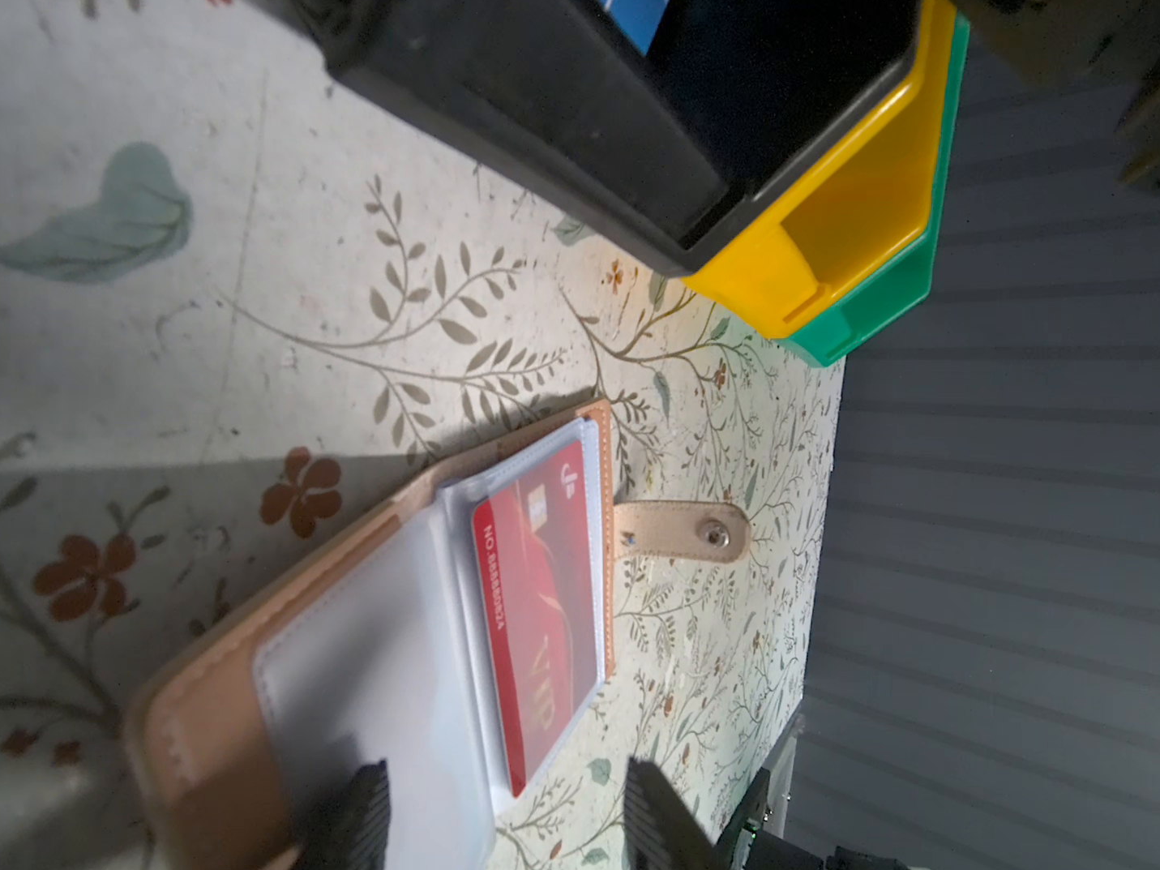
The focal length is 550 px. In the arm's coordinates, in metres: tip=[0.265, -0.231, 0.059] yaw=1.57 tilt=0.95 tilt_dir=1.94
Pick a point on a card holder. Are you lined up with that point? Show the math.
Card holder: at (196, 755)
Going straight down, the gripper lands at: (389, 727)
Error right in the image ≈ -0.038 m
Error up in the image ≈ 0.017 m (measured parallel to the ground, though from here the point appears below the landing spot)
Image right, in the arm's axes = (cos(yaw), sin(yaw)) = (cos(1.57), sin(1.57)) = (0.001, 1.000)
Image up, in the arm's axes = (-sin(yaw), cos(yaw)) = (-1.000, 0.001)
Move = error right × image right + error up × image up = -0.038 × (0.001, 1.000) + 0.017 × (-1.000, 0.001) = (-0.017, -0.038) m
New position = tip + move = (0.265, -0.231) + (-0.017, -0.038) = (0.248, -0.269) m
Distance to move = √((-0.017)² + (-0.038)²) = 0.042 m
Lined up (within 0.02 m)? 0.042 ≥ 0.02, so no
